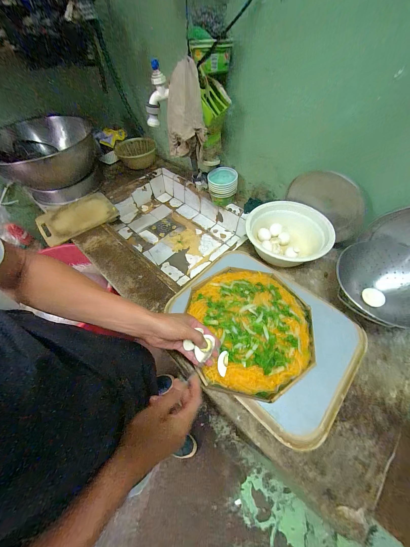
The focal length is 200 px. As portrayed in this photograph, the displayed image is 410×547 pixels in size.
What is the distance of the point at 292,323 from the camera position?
466 mm

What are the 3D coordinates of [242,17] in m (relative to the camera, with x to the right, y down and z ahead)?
(0.081, -0.547, 0.427)

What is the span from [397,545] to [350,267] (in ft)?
3.807

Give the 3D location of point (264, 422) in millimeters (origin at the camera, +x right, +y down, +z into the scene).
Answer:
(120, 301, 403)

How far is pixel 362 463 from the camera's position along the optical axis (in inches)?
14.39

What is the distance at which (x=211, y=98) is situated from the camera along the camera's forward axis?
1.914ft

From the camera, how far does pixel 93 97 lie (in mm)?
853

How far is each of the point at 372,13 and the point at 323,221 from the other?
1.366 ft

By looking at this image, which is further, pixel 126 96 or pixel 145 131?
pixel 145 131

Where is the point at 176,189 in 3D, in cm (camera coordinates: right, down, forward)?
(-13.9, -40.9, 97.7)

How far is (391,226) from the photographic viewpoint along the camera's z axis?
0.510 m

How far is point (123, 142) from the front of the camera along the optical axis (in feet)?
3.286

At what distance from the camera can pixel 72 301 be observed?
32.5cm

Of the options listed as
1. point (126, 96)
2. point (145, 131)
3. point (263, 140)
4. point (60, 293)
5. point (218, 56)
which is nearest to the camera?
point (60, 293)

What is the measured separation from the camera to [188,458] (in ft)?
3.167

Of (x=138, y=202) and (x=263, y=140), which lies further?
(x=138, y=202)

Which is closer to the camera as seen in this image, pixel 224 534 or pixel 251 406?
pixel 251 406

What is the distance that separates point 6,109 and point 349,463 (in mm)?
1417

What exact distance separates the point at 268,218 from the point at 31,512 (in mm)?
761

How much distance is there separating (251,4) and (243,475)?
156.9cm

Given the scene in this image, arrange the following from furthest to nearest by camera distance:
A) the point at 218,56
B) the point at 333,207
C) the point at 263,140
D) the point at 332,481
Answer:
1. the point at 263,140
2. the point at 333,207
3. the point at 218,56
4. the point at 332,481

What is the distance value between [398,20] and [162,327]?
685 mm

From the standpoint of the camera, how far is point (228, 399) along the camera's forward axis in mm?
431
